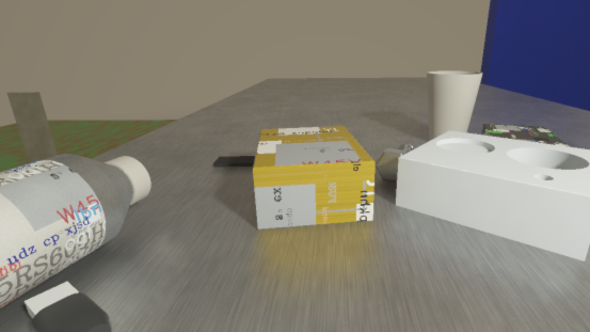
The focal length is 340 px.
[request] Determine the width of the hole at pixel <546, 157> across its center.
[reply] 2 inches
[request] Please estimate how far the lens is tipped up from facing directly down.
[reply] 71 deg
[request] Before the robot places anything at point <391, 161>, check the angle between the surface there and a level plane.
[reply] 90 deg
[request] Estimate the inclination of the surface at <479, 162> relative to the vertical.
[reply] 90 deg
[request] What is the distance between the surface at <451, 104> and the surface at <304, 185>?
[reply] 9 inches
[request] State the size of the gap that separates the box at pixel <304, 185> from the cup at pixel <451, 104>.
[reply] 5 inches
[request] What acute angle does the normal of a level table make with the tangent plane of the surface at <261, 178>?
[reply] 0 deg
